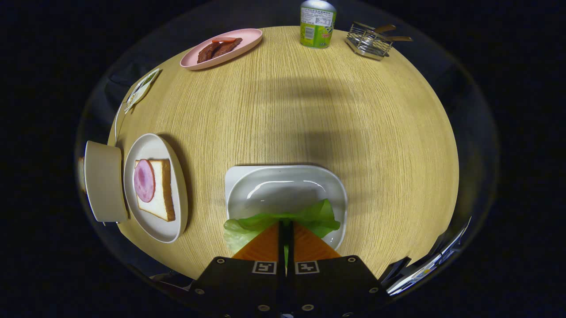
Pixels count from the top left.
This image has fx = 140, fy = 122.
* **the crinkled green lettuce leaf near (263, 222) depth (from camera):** 0.139 meters.
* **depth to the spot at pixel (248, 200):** 0.163 meters.
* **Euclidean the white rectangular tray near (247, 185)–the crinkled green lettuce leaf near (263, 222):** 0.053 meters.
